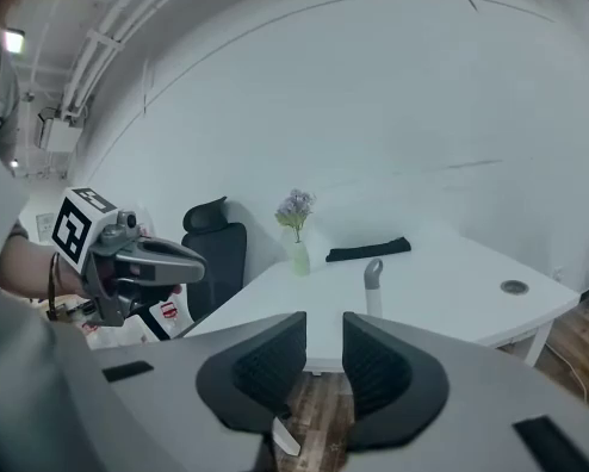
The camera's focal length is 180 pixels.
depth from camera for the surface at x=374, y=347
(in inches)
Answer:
2.9 inches
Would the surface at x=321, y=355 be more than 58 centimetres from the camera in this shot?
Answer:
no
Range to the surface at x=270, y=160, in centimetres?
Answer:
83.2 centimetres
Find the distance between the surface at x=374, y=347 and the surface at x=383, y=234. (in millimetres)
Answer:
739 millimetres
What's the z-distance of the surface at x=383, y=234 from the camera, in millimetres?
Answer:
722 millimetres
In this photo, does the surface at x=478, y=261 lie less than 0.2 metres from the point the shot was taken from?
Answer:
no
